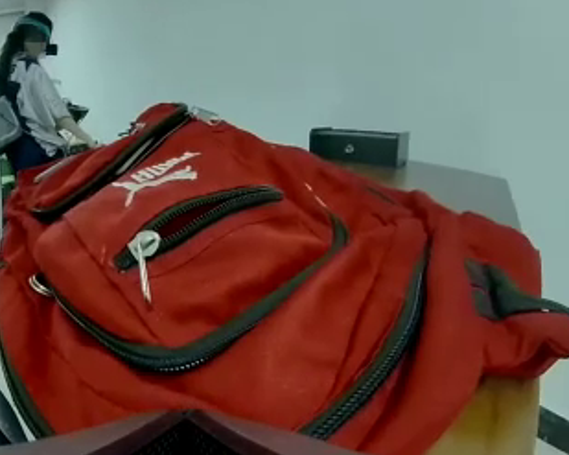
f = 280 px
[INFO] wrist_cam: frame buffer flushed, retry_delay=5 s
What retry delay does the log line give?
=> 5 s
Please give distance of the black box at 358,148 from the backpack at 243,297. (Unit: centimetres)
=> 66.7 centimeters
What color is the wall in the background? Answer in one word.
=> White
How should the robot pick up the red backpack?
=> Grip a sturdy fold of fabric or a strap firmly and lift slowly, since the bag is soft and can sag.
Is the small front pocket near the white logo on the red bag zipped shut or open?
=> Partly open
